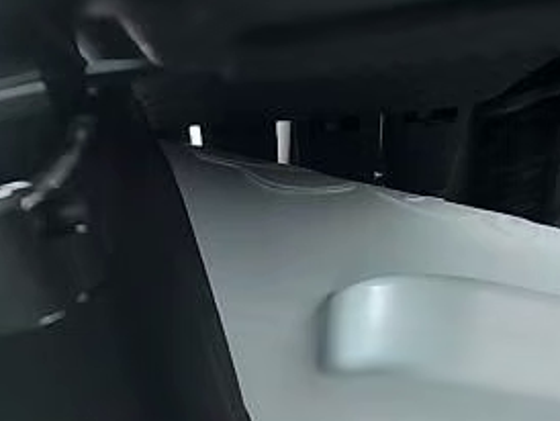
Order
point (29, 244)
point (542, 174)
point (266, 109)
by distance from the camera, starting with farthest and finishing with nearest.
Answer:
point (542, 174), point (266, 109), point (29, 244)

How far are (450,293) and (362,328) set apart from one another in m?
0.01

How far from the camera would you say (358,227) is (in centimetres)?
10.4

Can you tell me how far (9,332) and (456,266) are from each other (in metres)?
0.07

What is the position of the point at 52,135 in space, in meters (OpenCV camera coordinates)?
(-0.023, -0.007, 0.062)

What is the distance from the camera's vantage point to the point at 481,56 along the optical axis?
0.07 metres

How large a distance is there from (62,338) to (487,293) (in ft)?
0.21

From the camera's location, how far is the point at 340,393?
0.10m

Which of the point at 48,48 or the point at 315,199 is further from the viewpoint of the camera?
the point at 315,199

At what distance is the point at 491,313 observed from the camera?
0.10 meters

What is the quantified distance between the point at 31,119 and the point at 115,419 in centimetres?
3.3

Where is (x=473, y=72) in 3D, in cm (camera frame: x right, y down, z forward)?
(2.1, -1.5, 7.2)

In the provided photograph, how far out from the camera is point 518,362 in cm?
9.7

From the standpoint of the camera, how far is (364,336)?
3.69 inches

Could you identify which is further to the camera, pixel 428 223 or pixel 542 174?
pixel 542 174

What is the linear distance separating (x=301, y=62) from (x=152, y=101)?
0.02m

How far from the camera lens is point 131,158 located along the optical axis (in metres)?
0.07

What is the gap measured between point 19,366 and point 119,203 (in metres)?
0.02

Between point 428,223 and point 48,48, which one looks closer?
point 48,48

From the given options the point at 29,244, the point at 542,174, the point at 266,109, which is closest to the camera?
the point at 29,244

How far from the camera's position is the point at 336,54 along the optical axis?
0.07 metres

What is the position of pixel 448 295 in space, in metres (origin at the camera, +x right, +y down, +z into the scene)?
(0.026, 0.013, 0.095)

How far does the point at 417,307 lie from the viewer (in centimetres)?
9.4
